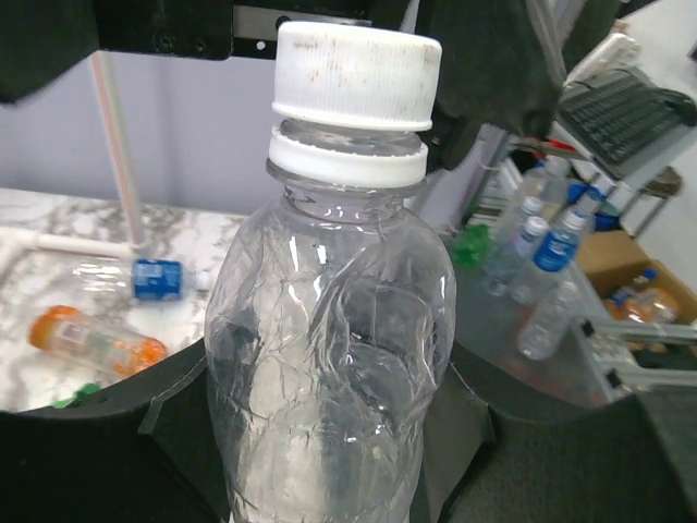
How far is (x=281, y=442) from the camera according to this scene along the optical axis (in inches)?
3.27

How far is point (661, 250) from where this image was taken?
7.354 ft

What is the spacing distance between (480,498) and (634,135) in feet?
2.501

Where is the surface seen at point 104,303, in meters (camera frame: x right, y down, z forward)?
(-0.391, 0.058, 0.668)

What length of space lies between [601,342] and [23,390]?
957mm

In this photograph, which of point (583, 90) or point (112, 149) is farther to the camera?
point (583, 90)

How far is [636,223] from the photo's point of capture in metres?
2.105

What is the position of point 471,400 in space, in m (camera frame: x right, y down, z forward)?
(0.021, 0.024, 0.075)

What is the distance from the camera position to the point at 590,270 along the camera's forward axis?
1.231 m

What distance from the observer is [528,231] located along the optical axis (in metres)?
0.773

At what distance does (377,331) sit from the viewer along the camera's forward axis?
8.0 cm

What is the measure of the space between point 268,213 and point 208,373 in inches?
1.53

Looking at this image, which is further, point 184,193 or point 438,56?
point 184,193

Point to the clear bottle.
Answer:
(327, 327)

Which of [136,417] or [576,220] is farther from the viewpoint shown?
[576,220]

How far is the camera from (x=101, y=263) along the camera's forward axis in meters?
0.715

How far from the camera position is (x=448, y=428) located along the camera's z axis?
0.291ft

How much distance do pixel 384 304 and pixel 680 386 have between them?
0.931m
